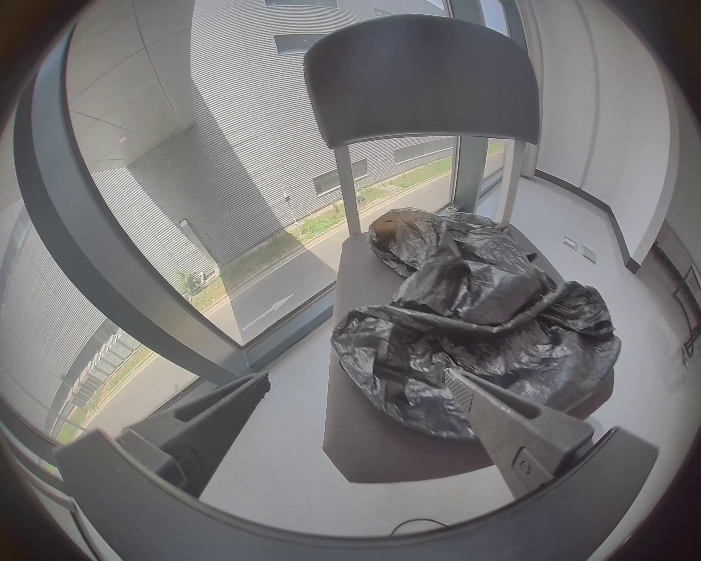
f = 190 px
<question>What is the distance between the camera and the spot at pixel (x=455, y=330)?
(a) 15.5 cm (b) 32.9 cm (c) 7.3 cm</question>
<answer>(a)</answer>
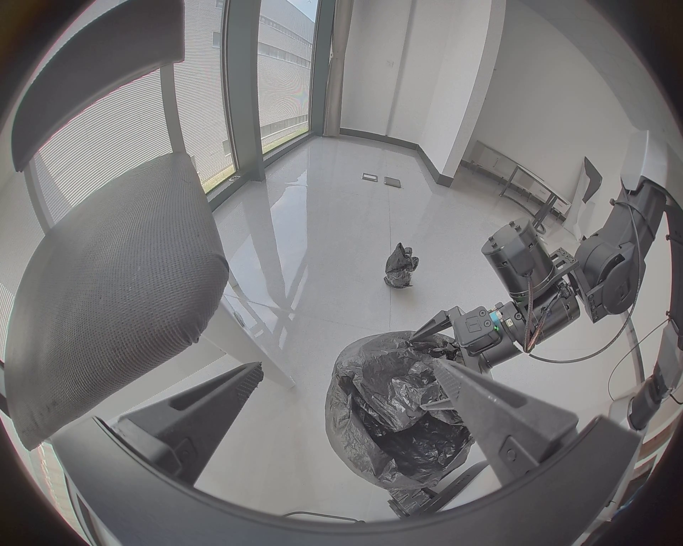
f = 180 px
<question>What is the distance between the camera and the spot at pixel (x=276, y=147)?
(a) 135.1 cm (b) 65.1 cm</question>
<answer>(a)</answer>
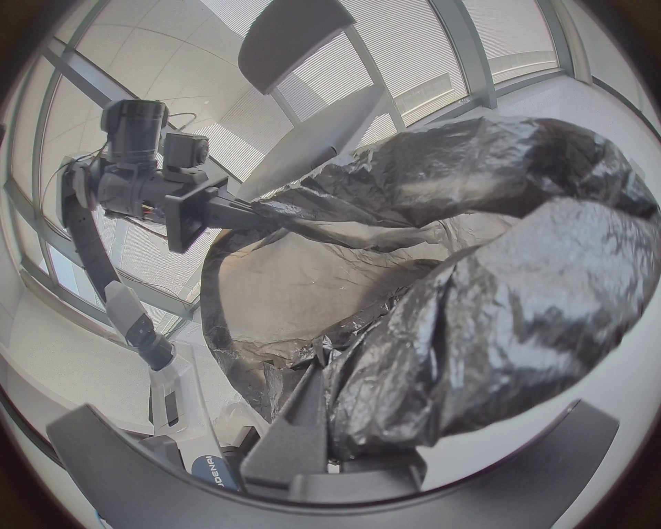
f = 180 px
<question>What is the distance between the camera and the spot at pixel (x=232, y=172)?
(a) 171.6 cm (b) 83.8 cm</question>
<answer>(b)</answer>
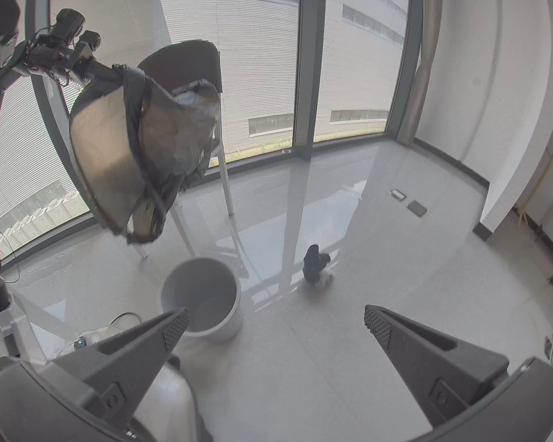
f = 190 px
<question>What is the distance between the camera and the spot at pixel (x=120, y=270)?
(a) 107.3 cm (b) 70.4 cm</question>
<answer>(b)</answer>
